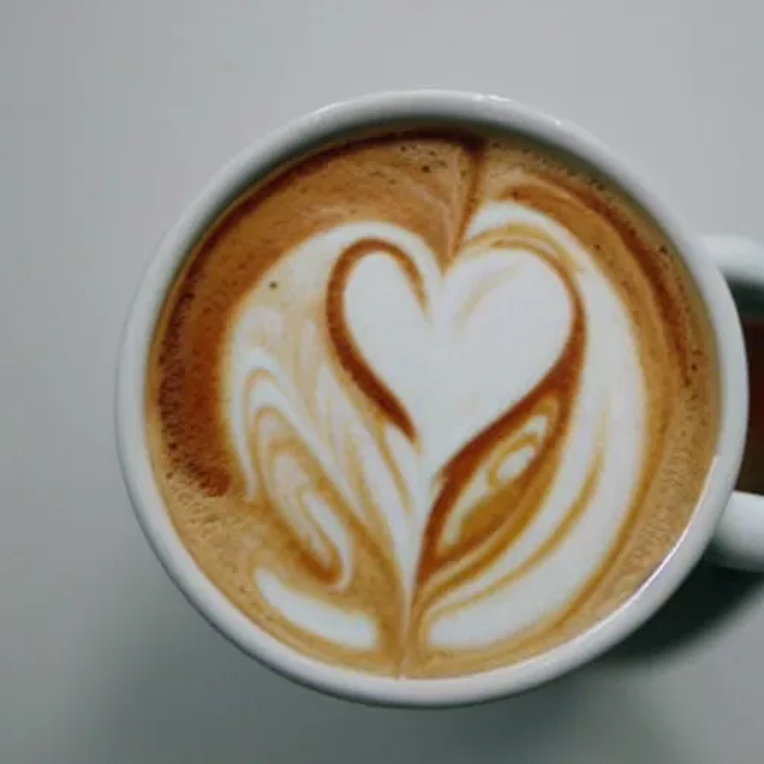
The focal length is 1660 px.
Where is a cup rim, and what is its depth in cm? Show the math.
Location: (146, 327)
Endpoints: (138, 291), (719, 515)
Size in pixels = √((719 - 138)² + (515 - 291)²) = 623 px
Real size ≈ 8.7 cm
Depth = focal length · real size / size in pixels = 1660 · 8.7 / 623 = 23.2 cm
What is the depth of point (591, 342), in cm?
23.5
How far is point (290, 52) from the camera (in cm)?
28.4
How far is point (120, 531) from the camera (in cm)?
28.7
